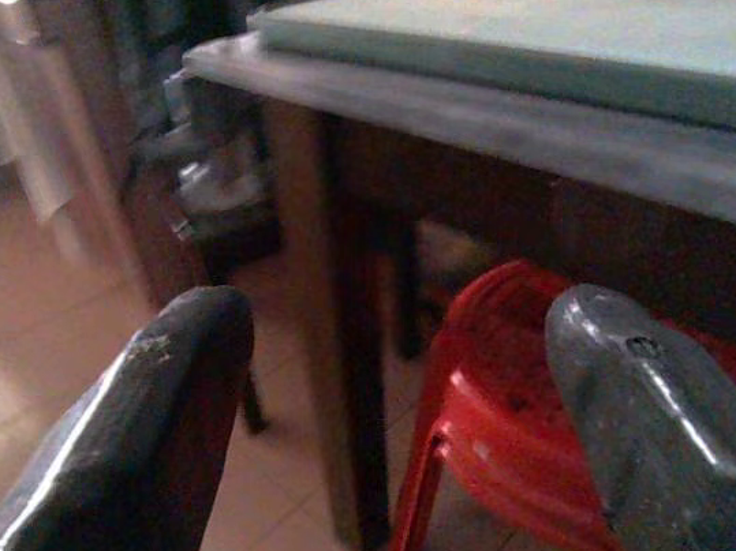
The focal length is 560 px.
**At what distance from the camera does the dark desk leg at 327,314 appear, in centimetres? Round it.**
The dark desk leg at 327,314 sits about 55 centimetres away.

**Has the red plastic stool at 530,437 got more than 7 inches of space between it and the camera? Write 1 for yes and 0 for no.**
1

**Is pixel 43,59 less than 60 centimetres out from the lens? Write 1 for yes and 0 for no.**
0

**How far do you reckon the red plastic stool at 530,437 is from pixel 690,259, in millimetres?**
About 254 millimetres apart.

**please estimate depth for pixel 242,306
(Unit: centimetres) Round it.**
I'd estimate 10 centimetres.

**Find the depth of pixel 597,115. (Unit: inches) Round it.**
Its depth is about 11 inches.

